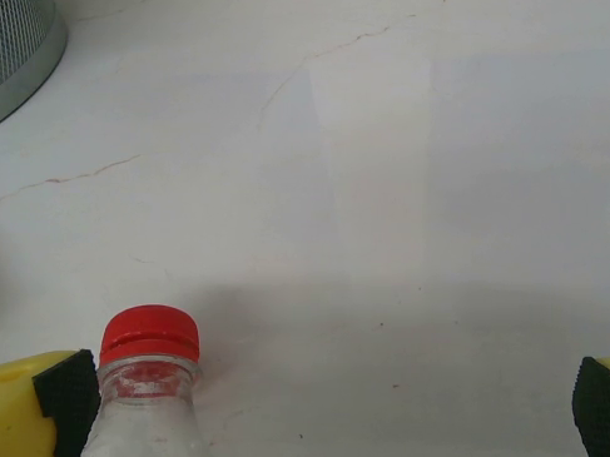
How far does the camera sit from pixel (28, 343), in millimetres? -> ~198 millimetres.
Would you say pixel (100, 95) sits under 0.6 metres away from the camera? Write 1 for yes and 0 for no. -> 1
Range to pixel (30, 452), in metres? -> ~0.080 metres.
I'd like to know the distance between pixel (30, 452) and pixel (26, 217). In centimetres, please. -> ~19.0 centimetres.
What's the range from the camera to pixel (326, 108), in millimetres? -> ~255 millimetres.
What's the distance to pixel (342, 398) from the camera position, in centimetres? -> ~16.4 centimetres.
